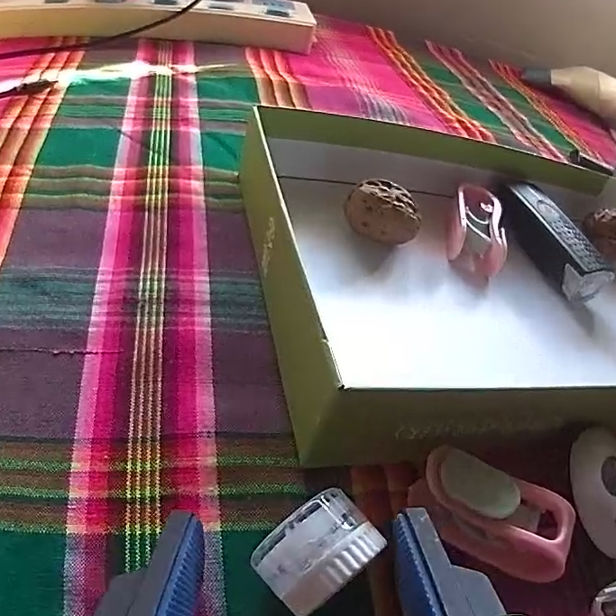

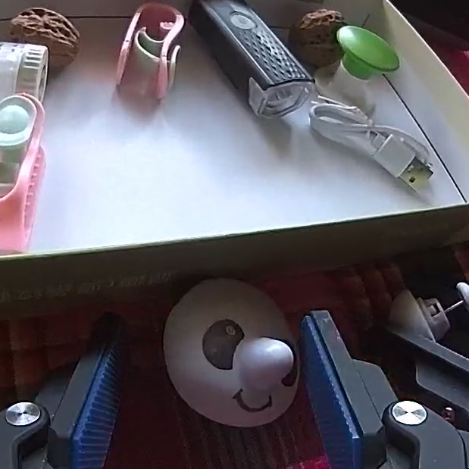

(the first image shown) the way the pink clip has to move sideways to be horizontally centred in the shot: left.
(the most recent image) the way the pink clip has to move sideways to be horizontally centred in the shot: right.
